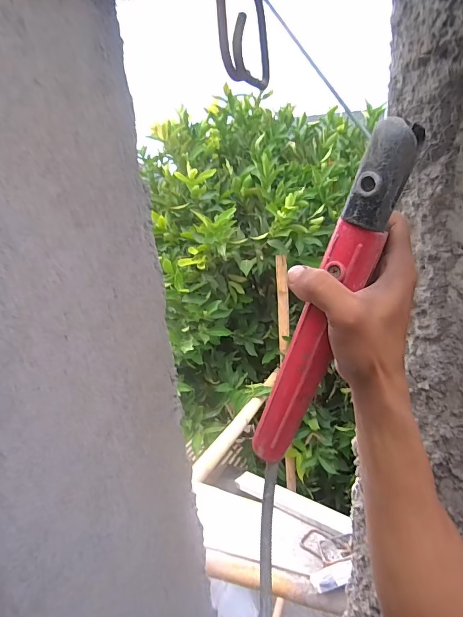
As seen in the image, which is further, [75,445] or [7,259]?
[75,445]

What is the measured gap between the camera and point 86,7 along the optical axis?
12.34 inches

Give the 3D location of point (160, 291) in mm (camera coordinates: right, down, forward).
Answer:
(-74, -15, 417)

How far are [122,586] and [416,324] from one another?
0.418 m

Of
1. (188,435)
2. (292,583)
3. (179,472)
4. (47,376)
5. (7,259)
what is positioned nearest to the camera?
(7,259)

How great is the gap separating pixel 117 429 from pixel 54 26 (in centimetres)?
32.3

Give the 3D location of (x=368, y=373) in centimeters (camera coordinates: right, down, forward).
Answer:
(9.6, 4.7, 25.2)

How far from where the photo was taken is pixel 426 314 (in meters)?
0.385

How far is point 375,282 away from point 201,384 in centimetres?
265.2

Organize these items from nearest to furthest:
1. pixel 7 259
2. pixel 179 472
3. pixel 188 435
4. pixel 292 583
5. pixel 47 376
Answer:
pixel 7 259 < pixel 47 376 < pixel 179 472 < pixel 292 583 < pixel 188 435

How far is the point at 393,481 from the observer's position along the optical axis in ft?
0.881

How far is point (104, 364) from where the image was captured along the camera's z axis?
1.139ft

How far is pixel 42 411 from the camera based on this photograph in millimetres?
289

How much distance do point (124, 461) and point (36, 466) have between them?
106 millimetres

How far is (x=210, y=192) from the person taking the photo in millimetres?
2784

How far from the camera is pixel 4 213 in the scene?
0.849 feet

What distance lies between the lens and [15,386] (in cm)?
26.8

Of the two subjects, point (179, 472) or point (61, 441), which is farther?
point (179, 472)

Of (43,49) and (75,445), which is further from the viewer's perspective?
(75,445)

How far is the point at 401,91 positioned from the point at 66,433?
439 mm

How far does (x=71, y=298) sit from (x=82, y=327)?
2.7 cm

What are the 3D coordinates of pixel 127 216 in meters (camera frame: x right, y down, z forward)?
(-0.093, -0.082, 0.365)

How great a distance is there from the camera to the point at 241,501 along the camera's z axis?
1.359m
